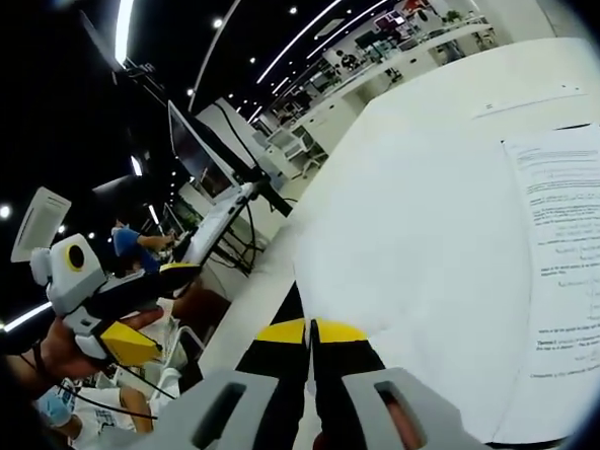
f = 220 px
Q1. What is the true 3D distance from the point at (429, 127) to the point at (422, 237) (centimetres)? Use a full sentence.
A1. distance from the point at (429, 127) to the point at (422, 237) is roughly 28 cm

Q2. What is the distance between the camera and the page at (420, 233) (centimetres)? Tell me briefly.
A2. The camera depth at the page at (420, 233) is 20 cm.

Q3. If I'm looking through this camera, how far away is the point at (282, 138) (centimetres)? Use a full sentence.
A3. The z-distance from the camera to the point at (282, 138) is 305 cm.

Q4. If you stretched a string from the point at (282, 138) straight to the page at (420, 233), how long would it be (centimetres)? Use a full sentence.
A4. The point at (282, 138) and the page at (420, 233) are 316 cm apart.

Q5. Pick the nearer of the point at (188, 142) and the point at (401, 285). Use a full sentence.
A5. Weighing the point at (188, 142) against the point at (401, 285) for camera distance, the nearer is the point at (401, 285).

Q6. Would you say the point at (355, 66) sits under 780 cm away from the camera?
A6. Yes.

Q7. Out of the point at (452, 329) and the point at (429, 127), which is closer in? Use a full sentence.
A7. Of the point at (452, 329) and the point at (429, 127), the lower depth value goes to the point at (452, 329).

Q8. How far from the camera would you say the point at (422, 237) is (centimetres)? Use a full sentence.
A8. Measured from the camera, the point at (422, 237) is 19 cm away.

